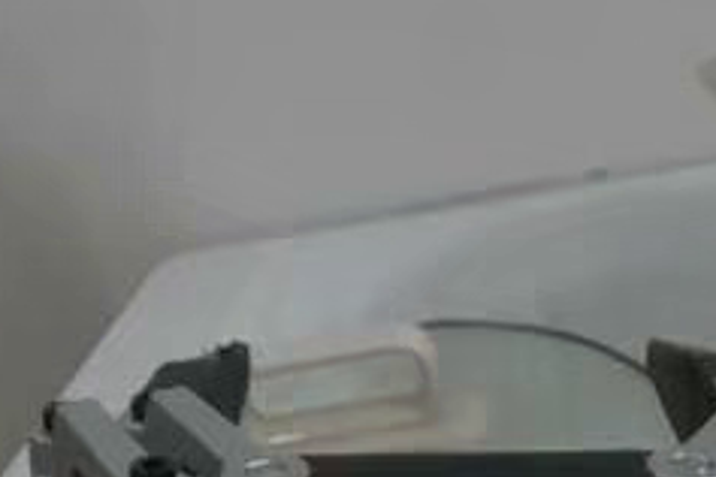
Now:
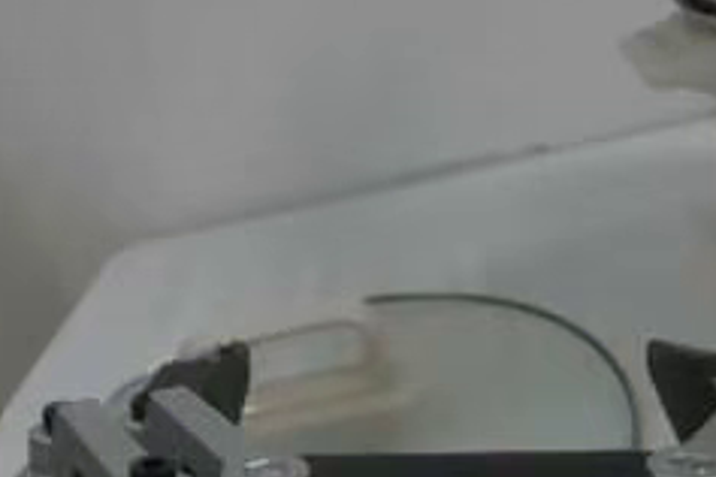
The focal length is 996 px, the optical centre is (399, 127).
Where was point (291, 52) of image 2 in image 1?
[347, 66]
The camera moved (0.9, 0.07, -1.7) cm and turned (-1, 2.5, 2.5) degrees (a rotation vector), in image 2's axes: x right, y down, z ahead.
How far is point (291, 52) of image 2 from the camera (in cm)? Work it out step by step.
Match in image 1: (347, 66)
Lens distortion: small
Without the rotation = (347, 66) rotated by (1, -2.5, -2.5) degrees = (300, 52)
Shift in x = 300 - 291 = 9 px, too small to triangulate
Estimated depth ≈ 74.2 cm
